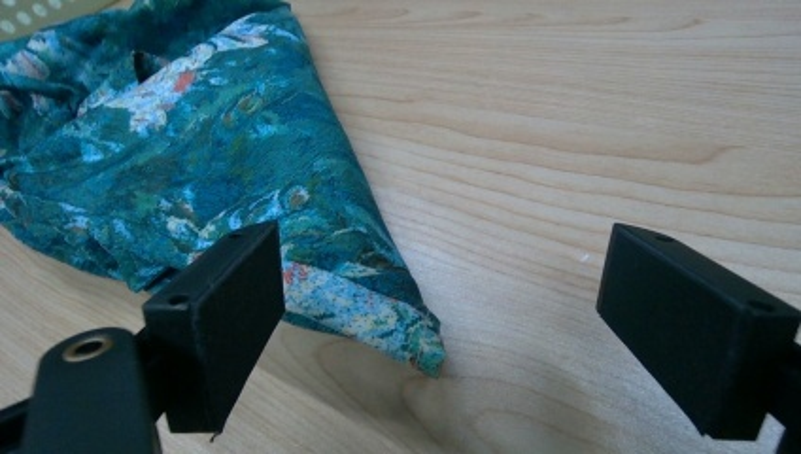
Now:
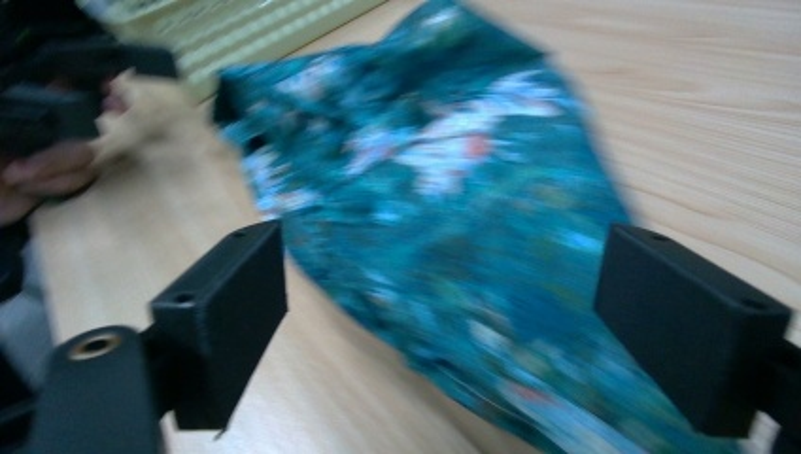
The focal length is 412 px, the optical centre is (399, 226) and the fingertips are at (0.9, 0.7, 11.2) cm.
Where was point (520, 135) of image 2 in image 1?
[227, 64]
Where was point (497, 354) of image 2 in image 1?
[187, 236]
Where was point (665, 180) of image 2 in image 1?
[373, 84]
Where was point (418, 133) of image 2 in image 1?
[138, 84]
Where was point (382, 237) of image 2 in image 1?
[78, 173]
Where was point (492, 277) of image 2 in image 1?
[187, 179]
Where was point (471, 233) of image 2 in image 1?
[173, 152]
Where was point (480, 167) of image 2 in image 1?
[187, 97]
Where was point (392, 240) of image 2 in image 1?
[92, 174]
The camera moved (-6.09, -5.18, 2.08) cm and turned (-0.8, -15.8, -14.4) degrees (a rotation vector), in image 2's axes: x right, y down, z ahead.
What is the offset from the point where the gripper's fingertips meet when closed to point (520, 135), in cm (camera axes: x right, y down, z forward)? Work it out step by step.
Same point in image 1: (227, 64)
Lens distortion: small
Without the rotation = (227, 64) rotated by (0.8, 15.8, 14.4) degrees = (390, 45)
Shift in x = 390 - 520 = -130 px
Pixels from centre = 390 - 399 = -9 px
Depth = (focal length × move right - pixels from centre × move ahead) / shift = (412 × (-6.09) - (-9) × 2.08) / (-130) = (-2509.08 - (-18.72)) / (-130) = -2490.36 / (-130) = 19.2 cm
Right of the camera = (x - centre x) × depth / focal length = (520 - 399) × 19.2 / 412 = 5.6 cm
Down from the camera = (y - centre y) × depth / focal length = (135 - 226) × 19.2 / 412 = -4.2 cm
From the fingertips = (right, down, depth) - fingertips = (5.6, -4.2, 19.2) - (0.9, 0.7, 11.2) = (4.7, -4.9, 8.0) cm
Between the fingers? no
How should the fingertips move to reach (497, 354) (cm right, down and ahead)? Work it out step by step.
Same point in image 1: (187, 236)
Lens distortion: small
Without the rotation = (187, 236) rotated by (0.8, 15.8, 14.4) degrees = (319, 195)
Shift in x = 319 - 497 = -178 px
Pixels from centre = 319 - 399 = -80 px
Depth = (focal length × move right - pixels from centre × move ahead) / shift = (412 × (-6.09) - (-80) × 2.08) / (-178) = (-2509.08 - (-166.4)) / (-178) = -2342.68 / (-178) = 13.2 cm
Right of the camera = (x - centre x) × depth / focal length = (497 - 399) × 13.2 / 412 = 3.1 cm
Down from the camera = (y - centre y) × depth / focal length = (354 - 226) × 13.2 / 412 = 4.1 cm
From the fingertips = (right, down, depth) - fingertips = (3.1, 4.1, 13.2) - (0.9, 0.7, 11.2) = (2.2, 3.4, 2.0) cm
Between the fingers? no
